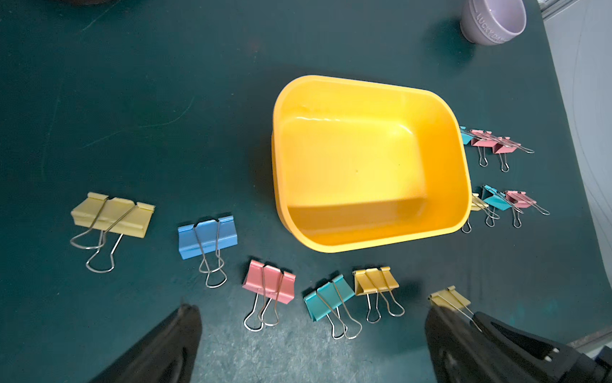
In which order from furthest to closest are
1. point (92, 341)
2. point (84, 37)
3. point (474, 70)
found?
point (474, 70), point (84, 37), point (92, 341)

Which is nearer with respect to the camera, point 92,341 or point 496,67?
point 92,341

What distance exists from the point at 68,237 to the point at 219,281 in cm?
12.8

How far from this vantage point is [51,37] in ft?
0.743

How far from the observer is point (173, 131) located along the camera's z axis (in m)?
0.250

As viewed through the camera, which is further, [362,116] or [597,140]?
[597,140]

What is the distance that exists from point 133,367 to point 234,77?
0.889ft

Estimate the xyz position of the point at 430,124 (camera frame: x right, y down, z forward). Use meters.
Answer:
(0.171, -0.086, 0.320)

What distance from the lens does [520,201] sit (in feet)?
1.321

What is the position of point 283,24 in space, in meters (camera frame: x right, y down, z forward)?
(-0.029, -0.205, 0.310)

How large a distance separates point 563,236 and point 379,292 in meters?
0.431

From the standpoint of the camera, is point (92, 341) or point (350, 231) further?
point (350, 231)

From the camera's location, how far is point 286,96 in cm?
22.4

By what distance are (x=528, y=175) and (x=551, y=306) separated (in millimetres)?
215

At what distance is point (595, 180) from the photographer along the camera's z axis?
1.664 ft

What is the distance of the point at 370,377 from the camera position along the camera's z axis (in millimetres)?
282

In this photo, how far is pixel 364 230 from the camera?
0.981 feet

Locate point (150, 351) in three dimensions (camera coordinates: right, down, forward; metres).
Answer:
(-0.046, 0.044, 0.075)

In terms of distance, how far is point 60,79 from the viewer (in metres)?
0.224

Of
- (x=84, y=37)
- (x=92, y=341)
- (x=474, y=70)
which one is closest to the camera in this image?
(x=92, y=341)

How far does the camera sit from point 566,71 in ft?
1.769

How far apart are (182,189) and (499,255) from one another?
0.466 m

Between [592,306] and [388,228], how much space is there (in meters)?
0.483
